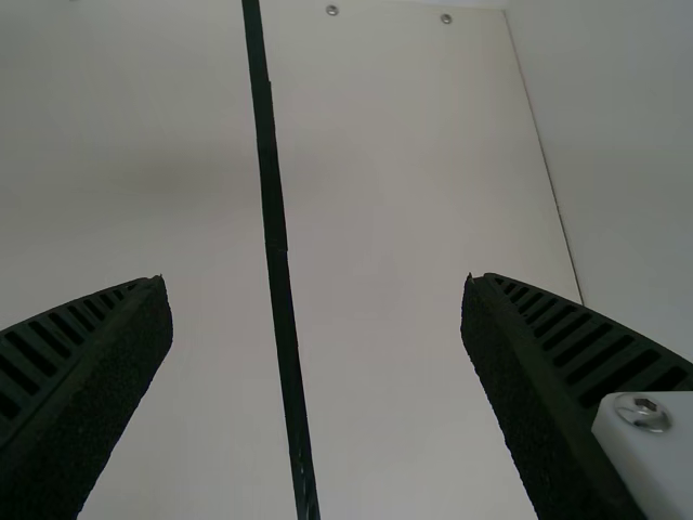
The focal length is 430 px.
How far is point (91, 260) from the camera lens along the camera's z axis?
0.347 metres

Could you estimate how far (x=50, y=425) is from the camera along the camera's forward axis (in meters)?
0.065

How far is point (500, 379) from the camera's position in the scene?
0.090 meters

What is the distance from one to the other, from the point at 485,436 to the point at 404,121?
12.64 inches

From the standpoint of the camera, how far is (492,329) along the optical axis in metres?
0.095

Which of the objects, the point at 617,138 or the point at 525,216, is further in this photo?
the point at 525,216

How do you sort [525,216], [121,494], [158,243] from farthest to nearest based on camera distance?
[525,216], [158,243], [121,494]

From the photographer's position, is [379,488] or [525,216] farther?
[525,216]

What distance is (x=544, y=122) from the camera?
1.581 ft

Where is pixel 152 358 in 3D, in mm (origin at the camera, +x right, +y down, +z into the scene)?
(-48, 24, 103)

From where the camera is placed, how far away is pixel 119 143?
377mm

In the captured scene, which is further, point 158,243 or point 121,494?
point 158,243

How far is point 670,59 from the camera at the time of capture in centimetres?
34.5

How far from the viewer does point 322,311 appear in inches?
14.96

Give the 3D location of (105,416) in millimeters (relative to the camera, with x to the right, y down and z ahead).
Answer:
(-47, 30, 81)

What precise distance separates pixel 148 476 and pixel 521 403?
12.95 inches

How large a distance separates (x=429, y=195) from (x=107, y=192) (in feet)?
0.982

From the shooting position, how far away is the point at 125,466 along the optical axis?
0.315 m

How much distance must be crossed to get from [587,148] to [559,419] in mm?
442

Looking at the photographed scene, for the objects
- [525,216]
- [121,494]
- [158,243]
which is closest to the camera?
[121,494]

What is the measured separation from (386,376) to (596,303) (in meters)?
0.235

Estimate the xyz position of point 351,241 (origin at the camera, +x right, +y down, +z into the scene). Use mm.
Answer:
(4, -17, 404)

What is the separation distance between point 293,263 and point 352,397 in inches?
5.02
